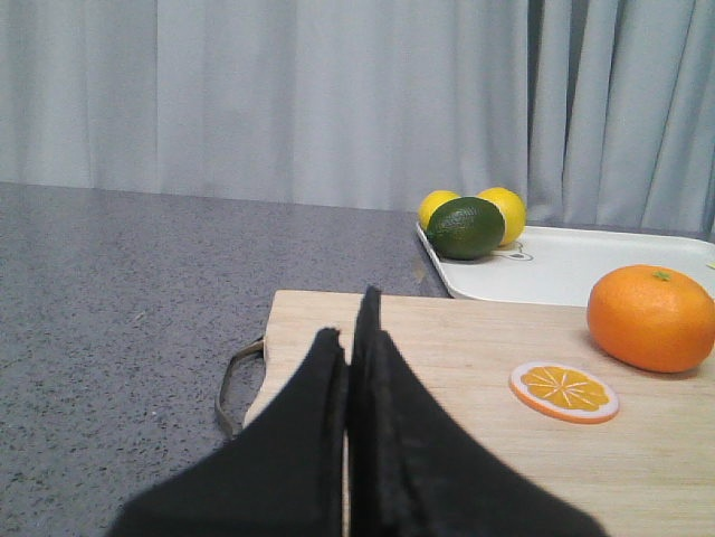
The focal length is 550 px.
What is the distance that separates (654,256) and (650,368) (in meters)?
0.36

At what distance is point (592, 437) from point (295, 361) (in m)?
0.16

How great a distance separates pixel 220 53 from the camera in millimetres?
700

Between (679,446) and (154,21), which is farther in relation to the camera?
(154,21)

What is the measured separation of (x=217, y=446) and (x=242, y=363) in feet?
0.27

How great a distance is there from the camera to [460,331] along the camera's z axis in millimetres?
372

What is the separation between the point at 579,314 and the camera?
422mm

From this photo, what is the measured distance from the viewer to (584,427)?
278 mm

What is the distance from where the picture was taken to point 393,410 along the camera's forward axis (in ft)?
0.26

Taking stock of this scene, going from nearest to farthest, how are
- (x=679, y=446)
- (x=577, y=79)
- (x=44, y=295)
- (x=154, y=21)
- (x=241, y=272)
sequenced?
1. (x=679, y=446)
2. (x=44, y=295)
3. (x=241, y=272)
4. (x=154, y=21)
5. (x=577, y=79)

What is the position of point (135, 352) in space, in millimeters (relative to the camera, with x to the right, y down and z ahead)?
(-138, 67, 341)

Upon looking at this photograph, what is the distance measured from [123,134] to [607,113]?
664 millimetres

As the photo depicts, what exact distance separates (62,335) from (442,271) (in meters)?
0.31

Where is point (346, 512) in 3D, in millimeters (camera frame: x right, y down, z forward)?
(-2, 49, 100)

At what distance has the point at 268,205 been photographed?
29.74 inches

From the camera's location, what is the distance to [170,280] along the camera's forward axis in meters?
0.46

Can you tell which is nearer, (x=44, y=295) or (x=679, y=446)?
(x=679, y=446)

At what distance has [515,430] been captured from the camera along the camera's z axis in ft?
0.89

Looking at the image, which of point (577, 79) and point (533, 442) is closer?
point (533, 442)

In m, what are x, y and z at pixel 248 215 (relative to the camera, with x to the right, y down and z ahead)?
(-0.139, -0.036, 0.693)

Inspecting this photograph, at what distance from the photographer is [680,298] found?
0.33 metres

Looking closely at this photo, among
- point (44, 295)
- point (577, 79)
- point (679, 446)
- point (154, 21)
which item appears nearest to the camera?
point (679, 446)

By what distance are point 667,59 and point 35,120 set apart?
84.1 cm
